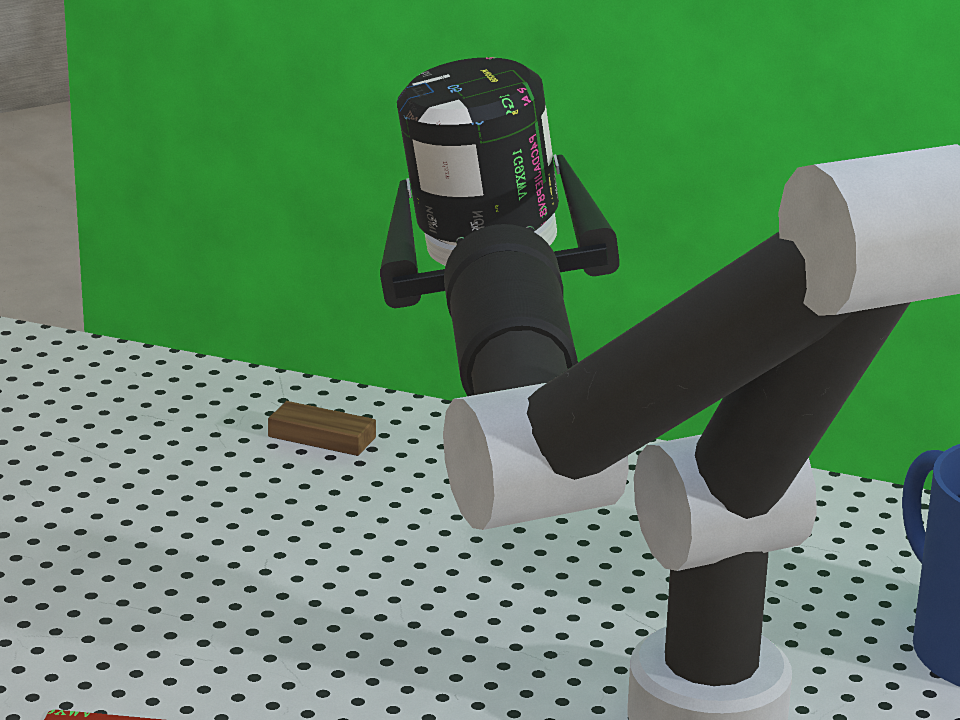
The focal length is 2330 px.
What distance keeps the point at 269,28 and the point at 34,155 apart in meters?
2.059

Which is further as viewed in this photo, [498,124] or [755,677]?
[498,124]

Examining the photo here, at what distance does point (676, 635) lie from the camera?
1.067 meters

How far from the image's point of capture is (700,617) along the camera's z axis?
41.48 inches

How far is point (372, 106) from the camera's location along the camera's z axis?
1623 mm

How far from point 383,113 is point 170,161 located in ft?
0.586

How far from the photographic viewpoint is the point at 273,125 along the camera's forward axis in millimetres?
1657

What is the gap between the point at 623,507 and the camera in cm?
128.4

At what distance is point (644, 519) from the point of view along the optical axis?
3.469 ft

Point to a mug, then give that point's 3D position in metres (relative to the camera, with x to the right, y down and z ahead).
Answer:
(936, 559), at (0.220, 0.096, 1.124)

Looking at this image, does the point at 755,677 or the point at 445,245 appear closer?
the point at 755,677

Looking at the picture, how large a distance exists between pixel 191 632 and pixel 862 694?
332 mm

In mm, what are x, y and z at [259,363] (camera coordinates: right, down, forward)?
(-165, 3, 1746)

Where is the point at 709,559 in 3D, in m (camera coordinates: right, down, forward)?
(0.102, 0.088, 1.031)

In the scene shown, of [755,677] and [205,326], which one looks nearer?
[755,677]

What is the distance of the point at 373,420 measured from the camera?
52.84 inches

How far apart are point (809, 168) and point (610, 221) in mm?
727

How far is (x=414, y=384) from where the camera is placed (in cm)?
170.6

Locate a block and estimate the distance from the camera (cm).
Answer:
(322, 428), 133.2 cm
